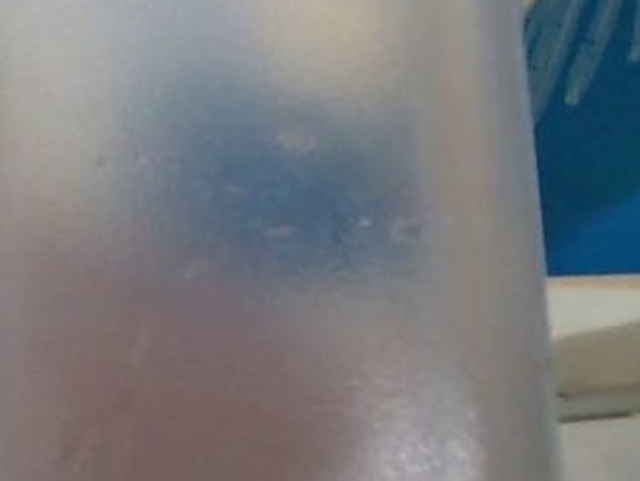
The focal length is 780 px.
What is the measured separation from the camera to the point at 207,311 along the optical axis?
0.057 m

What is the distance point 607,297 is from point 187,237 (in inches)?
24.87

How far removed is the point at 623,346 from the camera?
0.700m

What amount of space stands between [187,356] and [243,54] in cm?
2.3

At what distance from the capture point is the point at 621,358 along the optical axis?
711mm

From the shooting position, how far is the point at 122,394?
54mm

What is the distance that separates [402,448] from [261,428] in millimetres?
11

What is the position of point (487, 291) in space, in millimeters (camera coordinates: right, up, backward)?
(13, -4, -63)

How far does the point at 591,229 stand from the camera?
581mm

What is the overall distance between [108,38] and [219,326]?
23mm

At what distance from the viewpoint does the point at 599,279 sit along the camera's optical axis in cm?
62.5

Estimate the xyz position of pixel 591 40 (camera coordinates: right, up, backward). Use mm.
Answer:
(149, 110, -466)

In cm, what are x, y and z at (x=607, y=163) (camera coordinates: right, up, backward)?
(18.4, 4.9, -53.9)

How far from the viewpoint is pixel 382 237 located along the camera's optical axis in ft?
0.199

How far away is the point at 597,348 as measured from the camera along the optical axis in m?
0.691

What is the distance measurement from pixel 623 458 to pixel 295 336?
671mm

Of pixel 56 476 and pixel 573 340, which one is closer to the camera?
pixel 56 476

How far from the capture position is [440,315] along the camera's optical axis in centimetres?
6.1
